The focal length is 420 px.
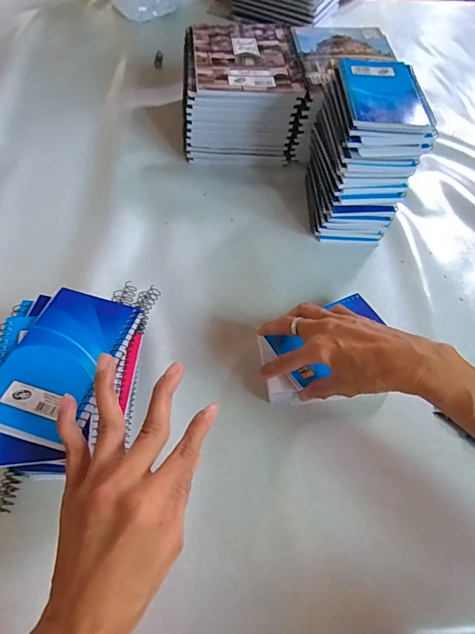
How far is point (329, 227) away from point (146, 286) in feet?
0.83

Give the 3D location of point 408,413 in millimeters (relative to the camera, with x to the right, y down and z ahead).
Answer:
(180, 101, 436)

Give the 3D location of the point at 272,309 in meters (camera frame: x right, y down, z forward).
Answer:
(0.042, -0.009, 0.496)

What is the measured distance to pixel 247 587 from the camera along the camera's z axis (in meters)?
0.34

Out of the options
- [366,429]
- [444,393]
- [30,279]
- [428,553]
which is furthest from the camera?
[30,279]

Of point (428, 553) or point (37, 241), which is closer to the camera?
point (428, 553)

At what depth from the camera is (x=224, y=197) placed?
60.7cm

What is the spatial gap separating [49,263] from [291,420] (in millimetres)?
348

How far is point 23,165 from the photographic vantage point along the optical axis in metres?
0.62

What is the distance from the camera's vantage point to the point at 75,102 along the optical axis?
73.8cm

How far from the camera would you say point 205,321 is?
1.582ft

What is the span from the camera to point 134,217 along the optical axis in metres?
0.56

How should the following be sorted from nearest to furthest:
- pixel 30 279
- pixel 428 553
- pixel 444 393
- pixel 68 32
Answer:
pixel 444 393 < pixel 428 553 < pixel 30 279 < pixel 68 32

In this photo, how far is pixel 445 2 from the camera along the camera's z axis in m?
1.09

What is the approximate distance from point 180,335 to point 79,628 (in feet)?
0.94

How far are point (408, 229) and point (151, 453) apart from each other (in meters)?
0.51

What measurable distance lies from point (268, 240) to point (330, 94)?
0.672 ft

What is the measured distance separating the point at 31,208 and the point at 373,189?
0.45m

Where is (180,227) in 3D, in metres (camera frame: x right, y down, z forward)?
(-0.077, -0.122, 0.567)

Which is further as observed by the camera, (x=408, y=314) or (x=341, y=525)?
(x=408, y=314)

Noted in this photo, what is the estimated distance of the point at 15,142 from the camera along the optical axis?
649 mm

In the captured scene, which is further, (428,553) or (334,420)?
(334,420)

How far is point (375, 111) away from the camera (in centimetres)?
44.2
